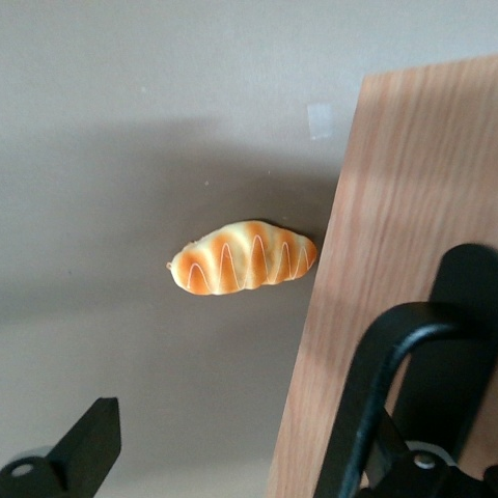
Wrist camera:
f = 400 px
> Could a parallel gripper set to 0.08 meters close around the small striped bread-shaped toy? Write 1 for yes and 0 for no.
1
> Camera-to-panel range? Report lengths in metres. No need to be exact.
The panel appears at a camera distance of 0.14 meters.
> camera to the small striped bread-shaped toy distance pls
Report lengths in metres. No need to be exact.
The image puts the small striped bread-shaped toy at a depth of 0.34 meters.
